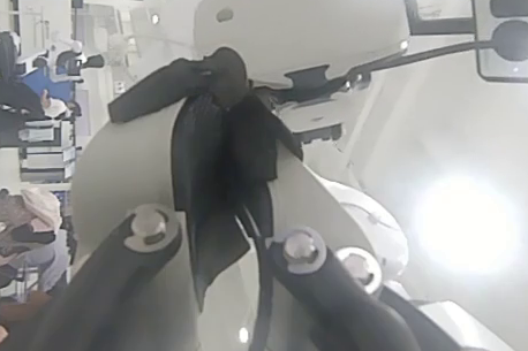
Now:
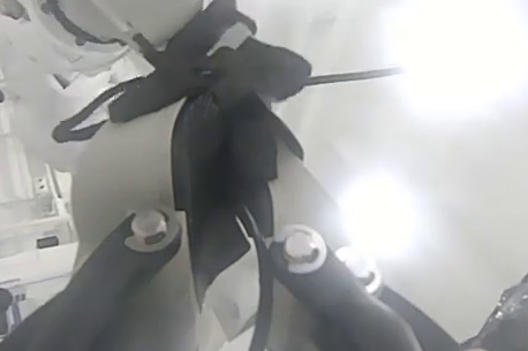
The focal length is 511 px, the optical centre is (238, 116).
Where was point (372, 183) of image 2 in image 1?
[461, 190]
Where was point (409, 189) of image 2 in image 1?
[502, 201]
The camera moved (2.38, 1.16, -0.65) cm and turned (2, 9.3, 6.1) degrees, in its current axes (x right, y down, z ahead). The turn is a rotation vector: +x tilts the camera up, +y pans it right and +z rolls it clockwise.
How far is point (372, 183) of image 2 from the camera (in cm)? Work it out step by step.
In image 1: (461, 190)
Lens distortion: small
Corrected for the turn = (461, 190) rotated by (-2, -9.3, -6.1) degrees = (376, 185)
Disparity in x = 376 - 372 = 4 px, too small to triangulate
Estimated depth: about 437.7 cm
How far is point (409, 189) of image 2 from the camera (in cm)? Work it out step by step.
In image 1: (502, 201)
Lens distortion: small
Corrected for the turn = (502, 201) rotated by (-2, -9.3, -6.1) degrees = (413, 190)
Disparity in x = 413 - 409 = 4 px, too small to triangulate
Estimated depth: about 411.9 cm
